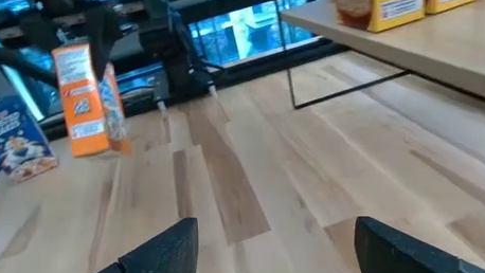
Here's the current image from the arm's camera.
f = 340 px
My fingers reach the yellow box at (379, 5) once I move 9.2 centimeters right, 8.3 centimeters up and 20.0 centimeters forward.
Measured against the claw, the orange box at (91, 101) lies left.
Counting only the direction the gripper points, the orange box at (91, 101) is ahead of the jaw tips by 26.3 centimeters.
